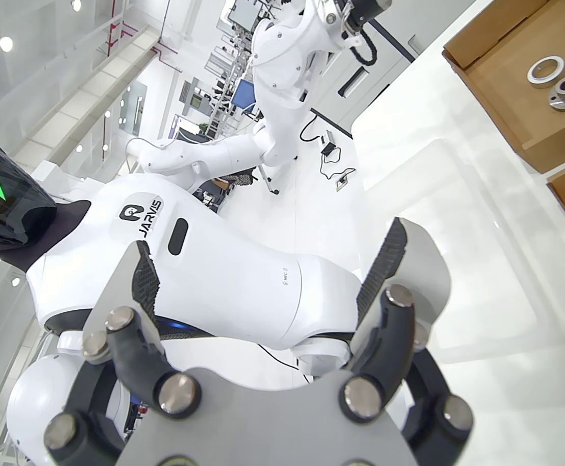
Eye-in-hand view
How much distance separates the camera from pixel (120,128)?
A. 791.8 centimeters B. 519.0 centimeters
B. 519.0 centimeters
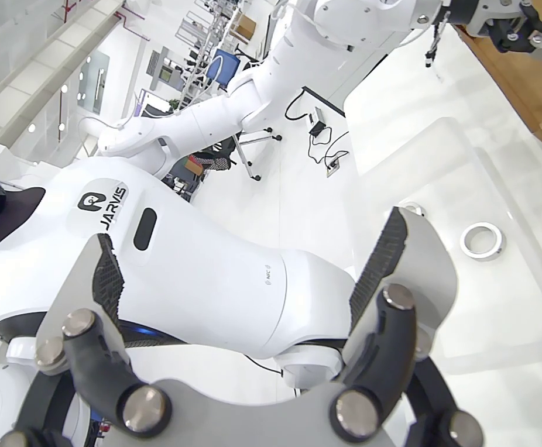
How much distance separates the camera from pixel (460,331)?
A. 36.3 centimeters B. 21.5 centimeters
A. 36.3 centimeters
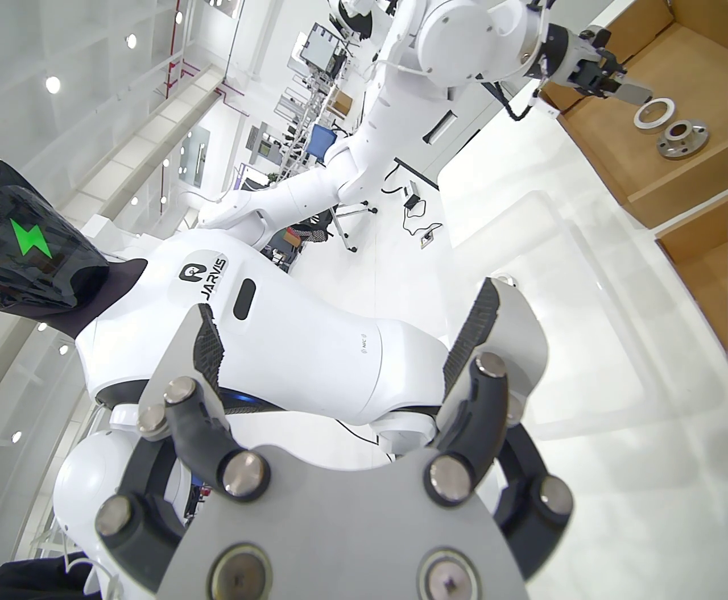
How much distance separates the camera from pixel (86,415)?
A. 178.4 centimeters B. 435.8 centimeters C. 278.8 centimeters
B. 435.8 centimeters
